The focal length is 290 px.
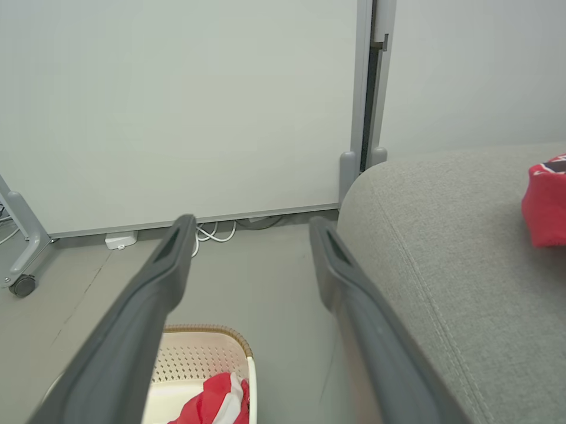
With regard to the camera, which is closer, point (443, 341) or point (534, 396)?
point (534, 396)

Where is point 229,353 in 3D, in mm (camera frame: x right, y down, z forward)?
(-93, 242, 484)

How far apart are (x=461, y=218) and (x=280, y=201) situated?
0.548 metres

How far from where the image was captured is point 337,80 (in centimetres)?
66.0

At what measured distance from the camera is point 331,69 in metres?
0.645

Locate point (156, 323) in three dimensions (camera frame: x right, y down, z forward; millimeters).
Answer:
(-32, 28, 70)

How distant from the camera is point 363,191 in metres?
0.466

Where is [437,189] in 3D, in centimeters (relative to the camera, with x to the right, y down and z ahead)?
(19.7, -3.0, 38.7)

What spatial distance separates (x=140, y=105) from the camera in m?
0.646

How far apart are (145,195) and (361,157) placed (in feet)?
1.994

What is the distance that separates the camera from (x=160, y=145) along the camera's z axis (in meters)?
0.707

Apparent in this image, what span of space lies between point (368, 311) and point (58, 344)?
0.821 metres

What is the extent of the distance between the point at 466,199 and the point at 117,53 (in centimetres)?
69.8

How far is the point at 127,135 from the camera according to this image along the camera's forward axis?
684 millimetres

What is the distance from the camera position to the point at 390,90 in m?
0.686

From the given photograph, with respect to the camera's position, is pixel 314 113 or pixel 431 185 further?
pixel 314 113

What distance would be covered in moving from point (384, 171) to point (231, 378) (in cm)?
42.8

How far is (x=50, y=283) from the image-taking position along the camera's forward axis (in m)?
0.771

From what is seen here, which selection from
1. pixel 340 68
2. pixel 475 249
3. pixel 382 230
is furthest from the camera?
pixel 340 68

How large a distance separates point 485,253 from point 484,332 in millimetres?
84

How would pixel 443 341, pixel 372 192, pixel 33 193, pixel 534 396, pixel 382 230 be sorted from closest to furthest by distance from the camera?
pixel 534 396 → pixel 443 341 → pixel 382 230 → pixel 372 192 → pixel 33 193

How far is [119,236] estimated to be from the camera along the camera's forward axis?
875 mm

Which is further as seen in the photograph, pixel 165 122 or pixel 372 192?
pixel 165 122
